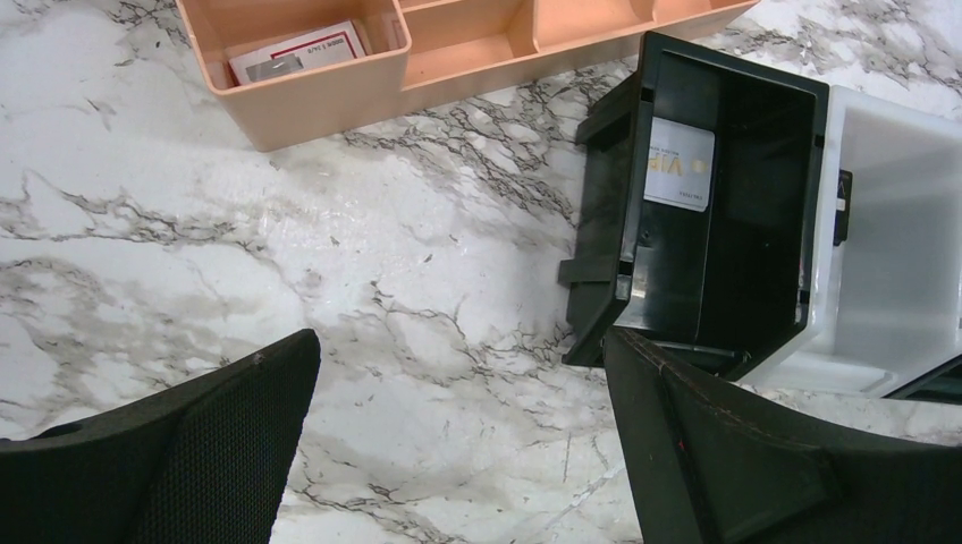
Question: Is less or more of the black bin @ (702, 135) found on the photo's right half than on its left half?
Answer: more

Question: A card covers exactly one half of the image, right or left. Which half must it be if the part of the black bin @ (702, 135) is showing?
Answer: left

